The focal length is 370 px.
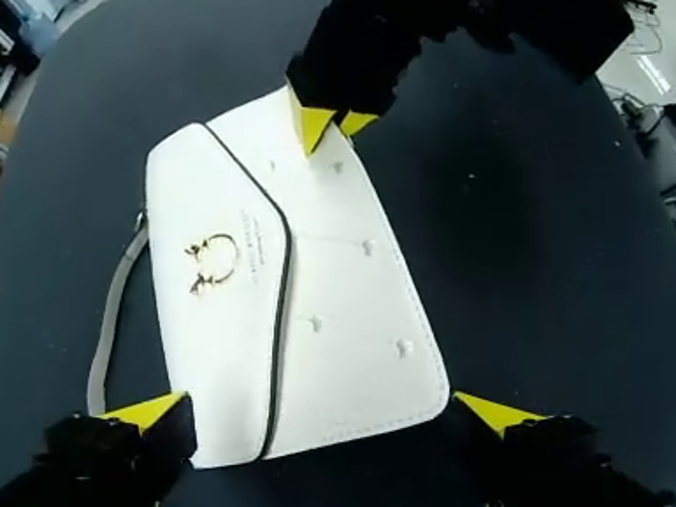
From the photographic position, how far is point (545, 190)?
220 millimetres

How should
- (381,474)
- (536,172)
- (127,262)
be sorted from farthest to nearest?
(127,262)
(536,172)
(381,474)

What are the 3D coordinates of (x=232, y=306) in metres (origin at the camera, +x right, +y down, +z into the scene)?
(-0.053, 0.026, 0.182)

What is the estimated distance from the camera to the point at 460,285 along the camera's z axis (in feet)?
0.693

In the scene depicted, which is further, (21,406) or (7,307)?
(7,307)

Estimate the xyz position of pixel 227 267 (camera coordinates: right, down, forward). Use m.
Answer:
(-0.058, 0.007, 0.189)

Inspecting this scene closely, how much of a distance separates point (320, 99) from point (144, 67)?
31.1 cm

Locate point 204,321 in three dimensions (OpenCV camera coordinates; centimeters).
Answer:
(-7.0, 3.6, 18.4)

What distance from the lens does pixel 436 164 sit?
0.787 ft

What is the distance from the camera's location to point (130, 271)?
25.7 cm

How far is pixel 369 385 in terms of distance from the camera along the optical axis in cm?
15.6

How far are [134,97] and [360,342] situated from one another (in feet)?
1.155

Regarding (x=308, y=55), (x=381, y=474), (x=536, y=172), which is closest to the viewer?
(x=308, y=55)

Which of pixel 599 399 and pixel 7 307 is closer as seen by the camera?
pixel 599 399

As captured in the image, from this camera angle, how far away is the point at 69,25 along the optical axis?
237.7 cm

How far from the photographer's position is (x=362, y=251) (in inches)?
6.98

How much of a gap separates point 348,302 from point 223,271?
0.224ft

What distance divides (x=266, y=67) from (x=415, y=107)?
5.57 inches

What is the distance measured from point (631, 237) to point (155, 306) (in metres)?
0.341

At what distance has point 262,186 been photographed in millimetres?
203

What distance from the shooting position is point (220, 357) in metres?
0.176

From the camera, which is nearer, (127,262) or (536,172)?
(536,172)
